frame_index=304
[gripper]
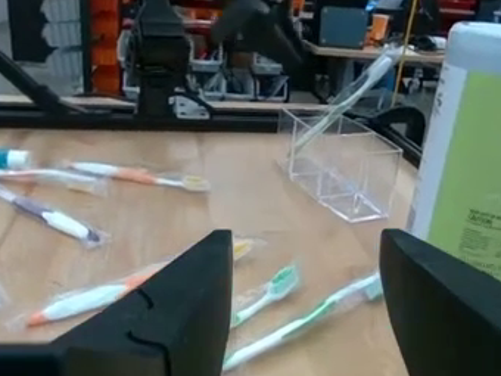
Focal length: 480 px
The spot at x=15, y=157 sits fifty-seven centimetres from the camera.
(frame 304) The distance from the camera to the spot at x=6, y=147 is sixty-three centimetres.
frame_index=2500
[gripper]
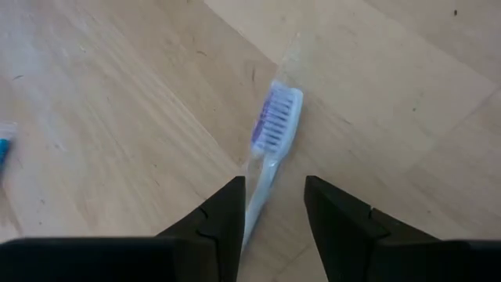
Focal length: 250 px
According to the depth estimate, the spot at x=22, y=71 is sixteen centimetres from the camera.
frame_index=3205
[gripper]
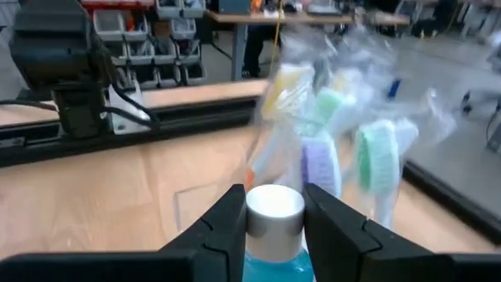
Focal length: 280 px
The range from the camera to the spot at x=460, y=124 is two hundred fifty-five centimetres.
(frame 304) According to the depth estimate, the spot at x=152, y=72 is seventy centimetres from the camera.
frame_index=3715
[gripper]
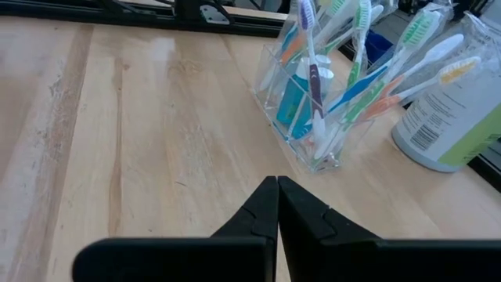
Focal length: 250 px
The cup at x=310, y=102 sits twenty-nine centimetres from the camera.
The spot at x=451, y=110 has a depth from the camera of thirty-one centimetres.
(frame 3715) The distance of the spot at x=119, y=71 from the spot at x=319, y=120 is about thirty centimetres.
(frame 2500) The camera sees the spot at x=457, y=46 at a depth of nine centimetres.
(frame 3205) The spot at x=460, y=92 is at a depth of three hundred eighteen centimetres.
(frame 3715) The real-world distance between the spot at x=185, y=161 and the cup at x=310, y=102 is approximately sixteen centimetres.
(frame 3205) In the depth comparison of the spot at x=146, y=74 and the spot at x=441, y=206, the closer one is the spot at x=441, y=206.
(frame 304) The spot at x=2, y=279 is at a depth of thirty-eight centimetres.
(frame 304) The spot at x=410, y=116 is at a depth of seventy-nine centimetres.
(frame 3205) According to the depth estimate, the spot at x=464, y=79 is three hundred fifty centimetres from the camera.
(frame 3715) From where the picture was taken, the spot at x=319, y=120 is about twenty-nine centimetres away.
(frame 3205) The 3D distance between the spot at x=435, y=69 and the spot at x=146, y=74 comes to three hundred seventy-five centimetres.
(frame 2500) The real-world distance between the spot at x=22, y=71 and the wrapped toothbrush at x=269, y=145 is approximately eighteen centimetres.
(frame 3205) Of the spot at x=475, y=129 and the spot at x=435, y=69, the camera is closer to the spot at x=475, y=129.
